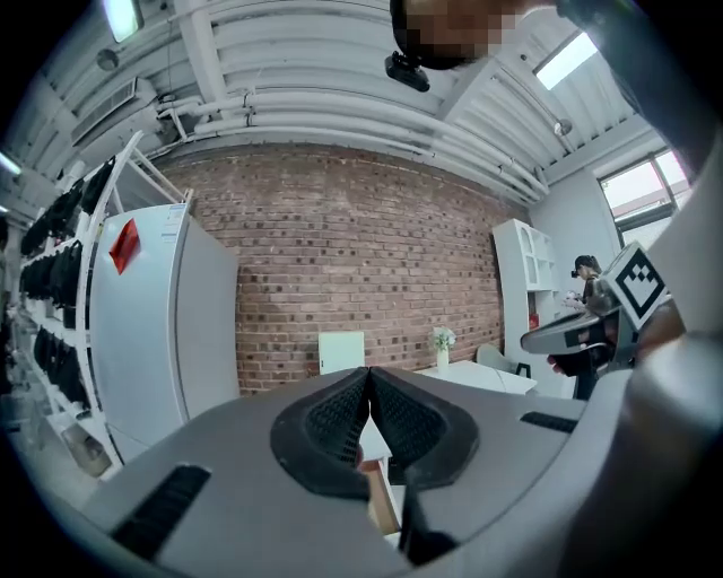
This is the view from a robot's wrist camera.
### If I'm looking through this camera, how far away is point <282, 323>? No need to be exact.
Roughly 37 in from the viewpoint.

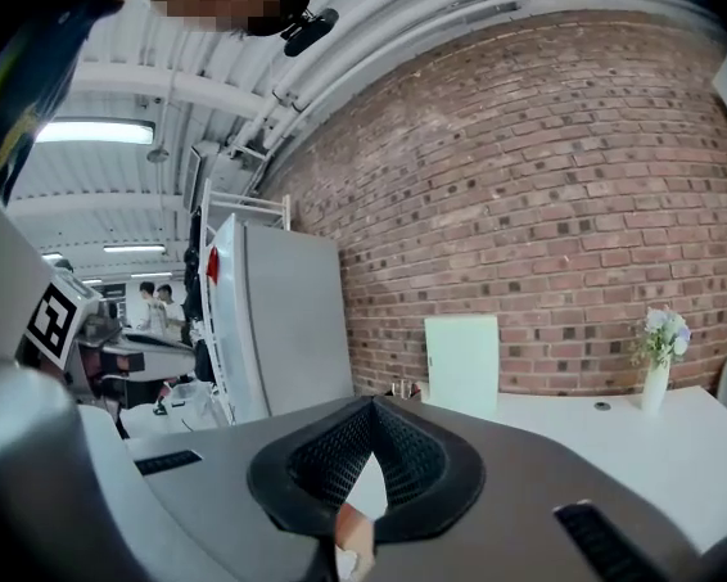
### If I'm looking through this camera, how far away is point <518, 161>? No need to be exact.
Roughly 20 in from the viewpoint.

